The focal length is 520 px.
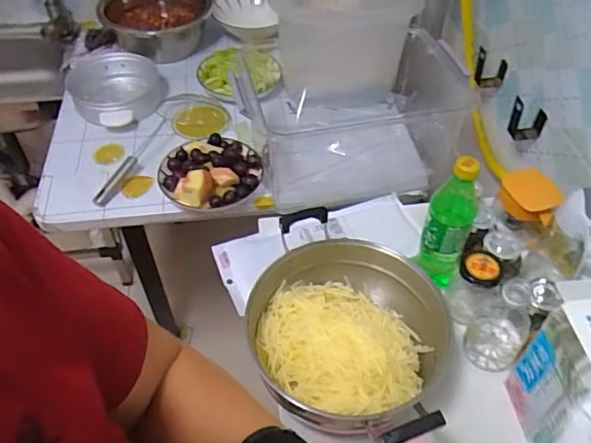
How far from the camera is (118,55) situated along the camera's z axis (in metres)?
1.154

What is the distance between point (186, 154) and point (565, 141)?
0.643 metres

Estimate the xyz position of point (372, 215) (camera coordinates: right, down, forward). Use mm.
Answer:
(132, -11, 900)

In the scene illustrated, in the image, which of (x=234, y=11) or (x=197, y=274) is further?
(x=197, y=274)

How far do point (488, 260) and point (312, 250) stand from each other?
9.42 inches

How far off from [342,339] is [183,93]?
26.02 inches

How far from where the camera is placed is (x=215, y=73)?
1.122 m

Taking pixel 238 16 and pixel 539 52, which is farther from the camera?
pixel 238 16

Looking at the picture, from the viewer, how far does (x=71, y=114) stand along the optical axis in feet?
3.538

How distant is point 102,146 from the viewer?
104.6 centimetres

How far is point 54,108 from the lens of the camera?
119.9cm

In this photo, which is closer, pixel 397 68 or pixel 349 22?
pixel 349 22

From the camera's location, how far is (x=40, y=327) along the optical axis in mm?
256

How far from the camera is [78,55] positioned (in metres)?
1.219

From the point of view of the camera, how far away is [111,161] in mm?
1013

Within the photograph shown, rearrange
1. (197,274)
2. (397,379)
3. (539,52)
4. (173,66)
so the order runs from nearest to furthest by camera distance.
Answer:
(397,379) → (539,52) → (173,66) → (197,274)

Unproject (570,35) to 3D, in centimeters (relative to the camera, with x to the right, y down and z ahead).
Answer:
(41.7, -28.3, 79.3)

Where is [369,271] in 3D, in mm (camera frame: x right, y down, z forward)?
(109, 74, 764)

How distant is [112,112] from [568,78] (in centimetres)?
81.9

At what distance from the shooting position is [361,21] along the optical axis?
939 millimetres

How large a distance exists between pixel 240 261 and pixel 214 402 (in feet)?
1.527

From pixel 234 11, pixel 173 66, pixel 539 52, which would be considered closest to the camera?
pixel 539 52

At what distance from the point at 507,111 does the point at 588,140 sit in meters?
0.243
